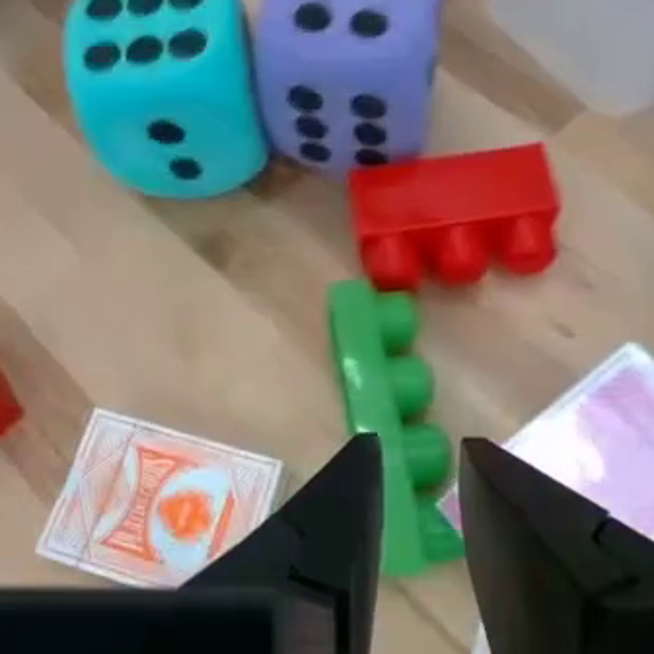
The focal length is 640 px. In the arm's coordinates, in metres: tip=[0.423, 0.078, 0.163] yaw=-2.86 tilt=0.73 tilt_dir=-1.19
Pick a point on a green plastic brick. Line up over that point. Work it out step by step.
Green plastic brick: pixel (372, 320)
Spot straight below the gripper: (423, 535)
Error right in the image ≈ -0.019 m
Error up in the image ≈ 0.091 m
Image right, in the arm's axes = (cos(yaw), sin(yaw)) = (cos(-2.86), sin(-2.86)) = (-0.961, -0.278)
Image up, in the arm's axes = (-sin(yaw), cos(yaw)) = (0.278, -0.961)
Move = error right × image right + error up × image up = -0.019 × (-0.961, -0.278) + 0.091 × (0.278, -0.961) = (0.044, -0.082) m
Goal = tip + move = (0.423, 0.078) + (0.044, -0.082) = (0.467, -0.004) m
Length of the move = √(0.044² + (-0.082)²) = 0.093 m
Lined up already (within 0.02 m)? 0.093 ≥ 0.02, so no
